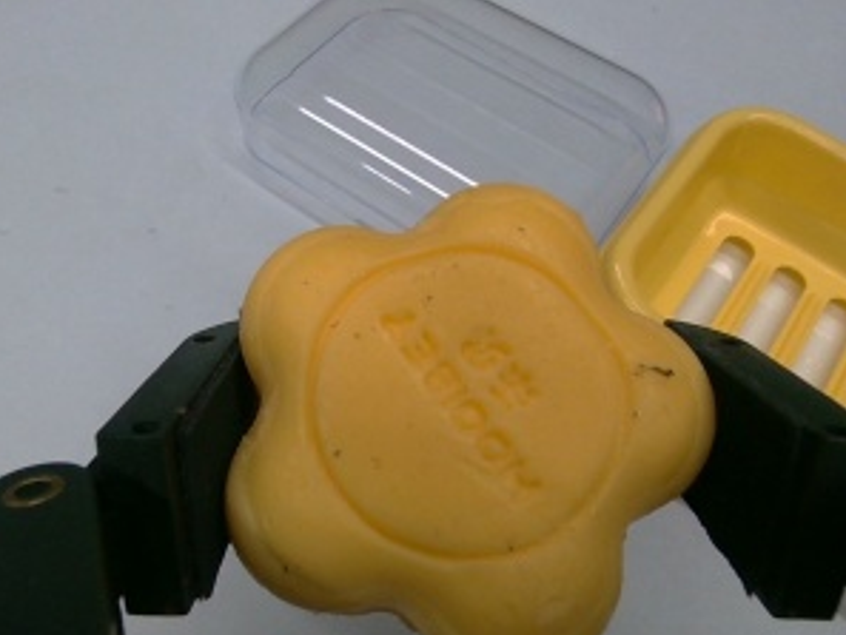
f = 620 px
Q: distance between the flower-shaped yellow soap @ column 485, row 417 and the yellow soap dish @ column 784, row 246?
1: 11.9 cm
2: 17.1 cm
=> 2: 17.1 cm
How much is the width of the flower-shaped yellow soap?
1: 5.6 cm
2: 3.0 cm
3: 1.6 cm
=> 1: 5.6 cm
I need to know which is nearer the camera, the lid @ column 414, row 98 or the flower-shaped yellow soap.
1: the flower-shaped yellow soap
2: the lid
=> 1: the flower-shaped yellow soap
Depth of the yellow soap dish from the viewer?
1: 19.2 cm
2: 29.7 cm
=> 1: 19.2 cm
